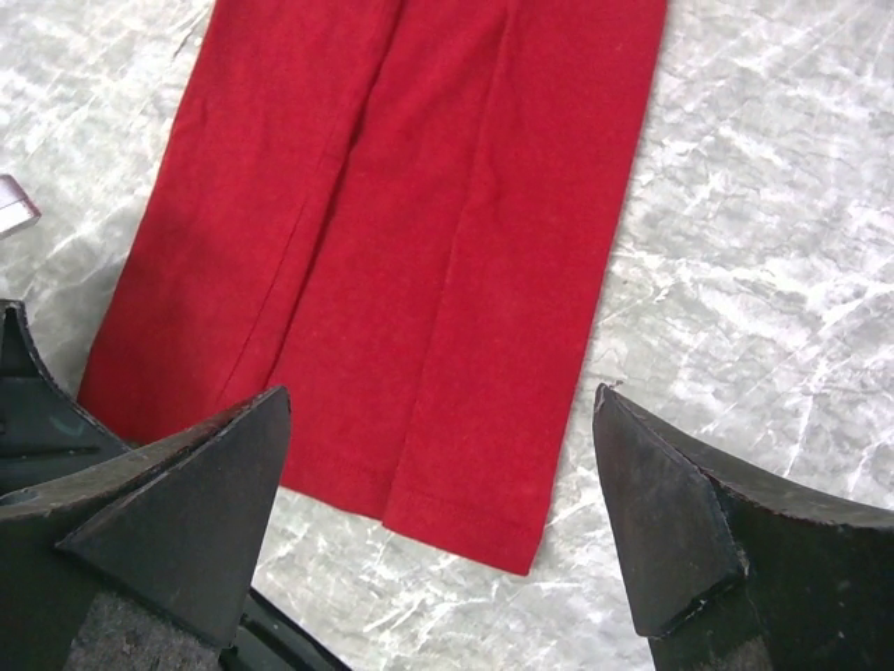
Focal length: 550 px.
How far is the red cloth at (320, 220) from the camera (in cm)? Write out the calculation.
Actual span ≈ 27.9 cm
Endpoints: (157, 181), (598, 288)
Apparent span = √((598 − 157)² + (288 − 181)²) = 454 px
Distance from the camera = focal length × actual span ÷ apparent span = 550 × 27.9 ÷ 454 = 33.8 cm
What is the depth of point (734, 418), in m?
0.295
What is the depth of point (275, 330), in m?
0.329
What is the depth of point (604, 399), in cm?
14.0
